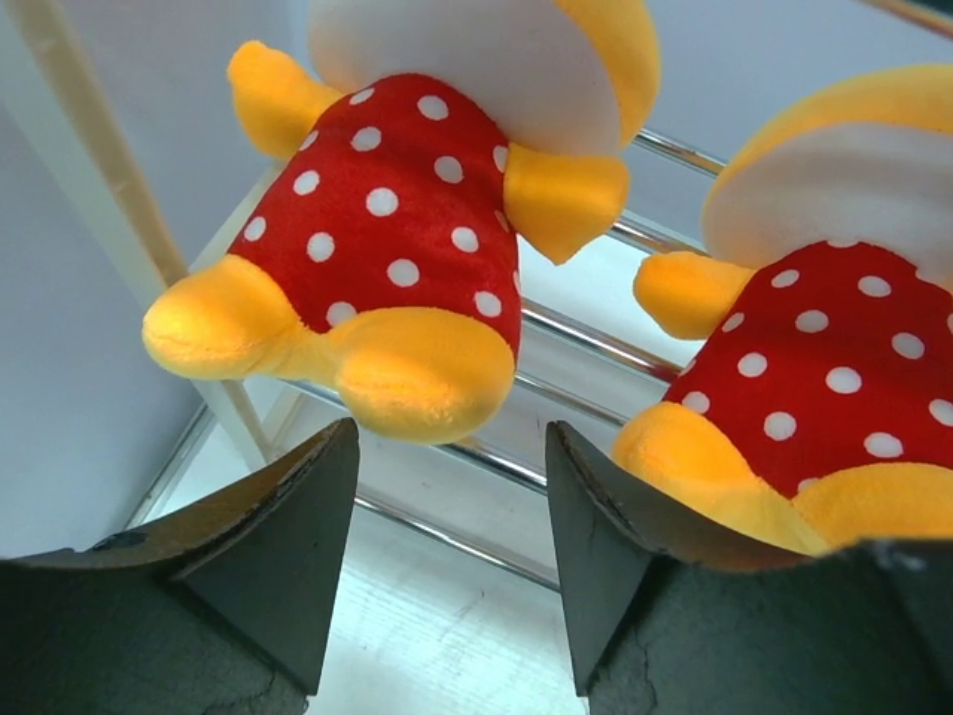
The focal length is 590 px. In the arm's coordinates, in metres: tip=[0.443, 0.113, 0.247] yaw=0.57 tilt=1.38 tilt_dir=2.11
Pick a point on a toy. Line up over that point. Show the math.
Toy: at (465, 125)
Where the gripper would land: (453, 431)
Gap right in the picture ≈ -0.004 m
Gap up in the picture ≈ 0.079 m
Picture right, in the arm's axes = (cos(yaw), sin(yaw)) = (cos(0.57), sin(0.57)) = (0.842, 0.540)
Picture up, in the arm's axes = (-sin(yaw), cos(yaw)) = (-0.540, 0.842)
Move = gap right · picture right + gap up · picture up = -0.004 · (0.842, 0.540) + 0.079 · (-0.540, 0.842) = (-0.046, 0.064) m
Goal = tip + move = (0.443, 0.113) + (-0.046, 0.064) = (0.397, 0.177) m
Distance to move = √((-0.046)² + 0.064²) = 0.079 m
Lined up to begin with (within 0.02 m)? 0.079 ≥ 0.02, so no
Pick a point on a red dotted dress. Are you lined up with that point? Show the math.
Red dotted dress: at (381, 216)
Where the gripper would land: (453, 431)
Gap right in the picture ≈ -0.023 m
Gap up in the picture ≈ 0.051 m
Picture right, in the arm's axes = (cos(yaw), sin(yaw)) = (cos(0.57), sin(0.57)) = (0.842, 0.540)
Picture up, in the arm's axes = (-sin(yaw), cos(yaw)) = (-0.540, 0.842)
Move = gap right · picture right + gap up · picture up = -0.023 · (0.842, 0.540) + 0.051 · (-0.540, 0.842) = (-0.047, 0.031) m
Goal = tip + move = (0.443, 0.113) + (-0.047, 0.031) = (0.396, 0.144) m
Distance to move = √((-0.047)² + 0.031²) = 0.056 m
Lined up (within 0.02 m)? 0.056 ≥ 0.02, so no
